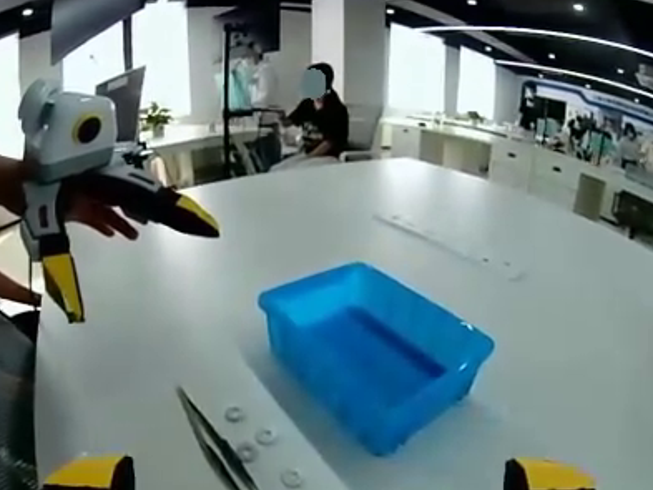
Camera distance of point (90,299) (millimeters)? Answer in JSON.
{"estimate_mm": 381}
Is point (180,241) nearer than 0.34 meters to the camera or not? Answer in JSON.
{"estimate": false}
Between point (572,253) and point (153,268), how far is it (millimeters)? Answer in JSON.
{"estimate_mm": 721}
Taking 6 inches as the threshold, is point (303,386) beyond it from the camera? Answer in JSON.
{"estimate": true}
